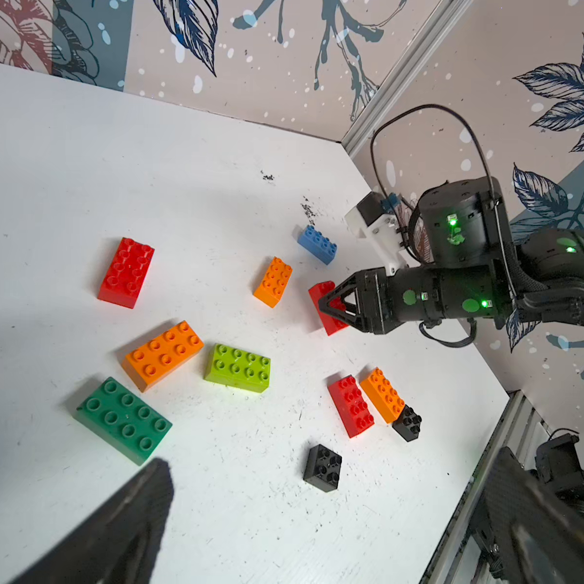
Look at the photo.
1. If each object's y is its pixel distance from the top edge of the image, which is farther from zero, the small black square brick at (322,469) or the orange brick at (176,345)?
the small black square brick
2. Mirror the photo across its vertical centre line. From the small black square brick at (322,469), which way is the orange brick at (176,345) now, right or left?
right
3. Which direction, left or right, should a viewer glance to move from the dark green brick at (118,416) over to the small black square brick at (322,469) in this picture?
right
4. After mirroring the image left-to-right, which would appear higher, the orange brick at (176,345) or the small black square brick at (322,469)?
the orange brick
